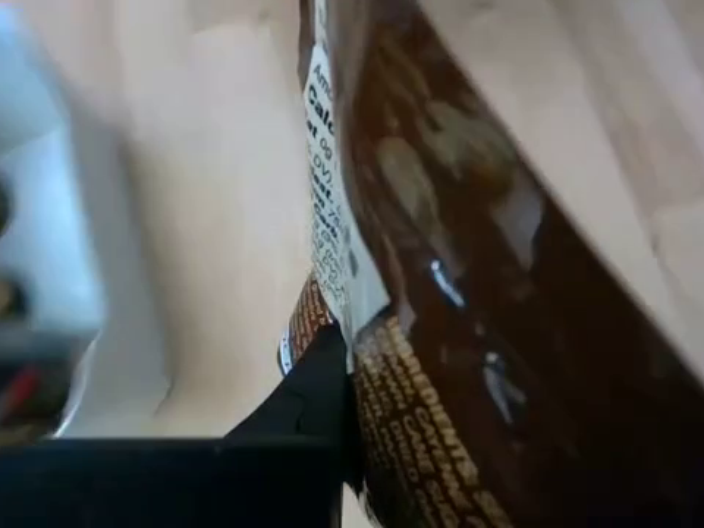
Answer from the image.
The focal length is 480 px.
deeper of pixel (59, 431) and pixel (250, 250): pixel (250, 250)
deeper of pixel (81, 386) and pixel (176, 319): pixel (176, 319)
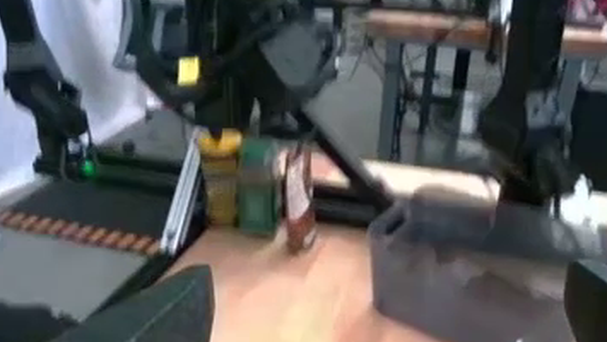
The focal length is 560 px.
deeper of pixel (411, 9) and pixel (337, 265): pixel (411, 9)
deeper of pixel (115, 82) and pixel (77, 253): pixel (115, 82)
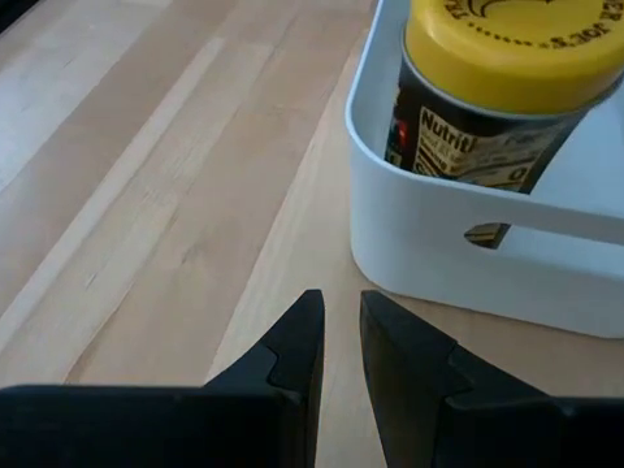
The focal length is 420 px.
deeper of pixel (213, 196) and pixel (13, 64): pixel (13, 64)
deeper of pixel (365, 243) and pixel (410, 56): pixel (365, 243)
